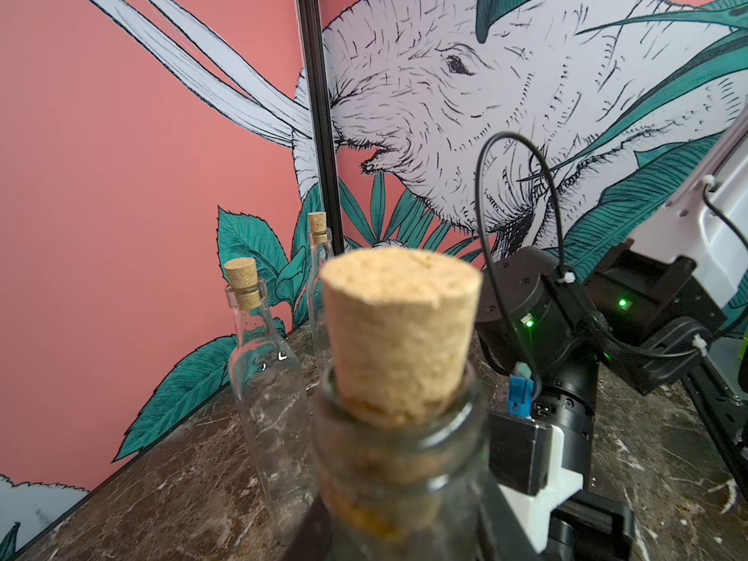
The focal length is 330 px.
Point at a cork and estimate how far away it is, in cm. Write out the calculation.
Pixel: (241, 266)
Opposite edges: (238, 258), (248, 309)
Span in pixels = √((248 - 238)² + (309 - 258)²) = 52 px
Physical span ≈ 3.8 cm
Distance from the camera = focal length × physical span / span in pixels = 330 × 3.8 / 52 = 24.1 cm
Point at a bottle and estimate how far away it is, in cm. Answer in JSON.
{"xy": [267, 379], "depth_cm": 26.4}
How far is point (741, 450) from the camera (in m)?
0.386
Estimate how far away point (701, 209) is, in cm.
22.3
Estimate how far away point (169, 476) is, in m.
0.394
